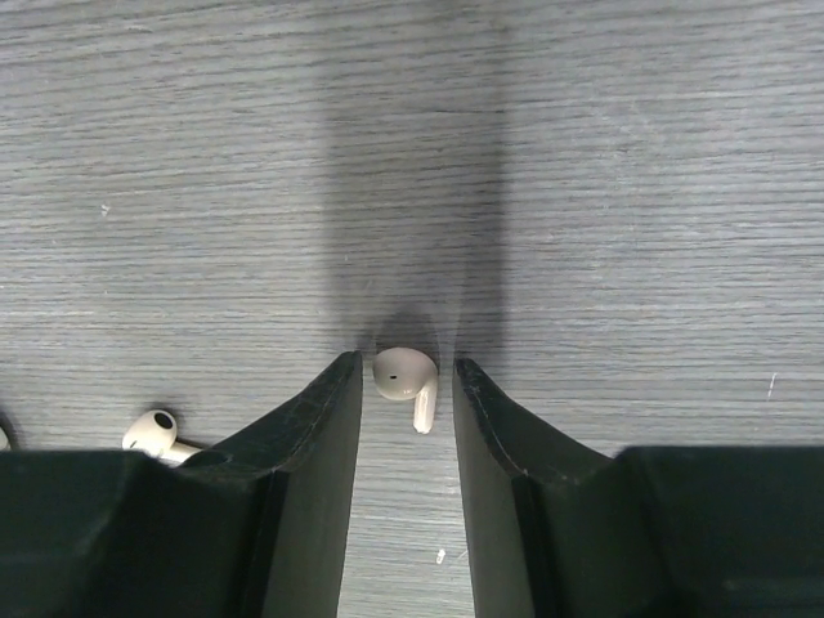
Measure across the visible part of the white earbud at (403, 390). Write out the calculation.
Real size ~ 1.7 cm
Edges: (379, 390), (437, 390)
Size in pixels = 437 - 379 = 58 px
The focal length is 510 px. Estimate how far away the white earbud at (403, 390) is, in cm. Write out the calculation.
Distance = focal length * real size / size in pixels = 510 * 1.7 / 58 = 14.9 cm
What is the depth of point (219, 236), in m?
0.141
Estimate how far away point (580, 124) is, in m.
0.117
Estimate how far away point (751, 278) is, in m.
0.128
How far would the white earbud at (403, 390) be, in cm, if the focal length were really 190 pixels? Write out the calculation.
Distance = focal length * real size / size in pixels = 190 * 1.7 / 58 = 5.6 cm
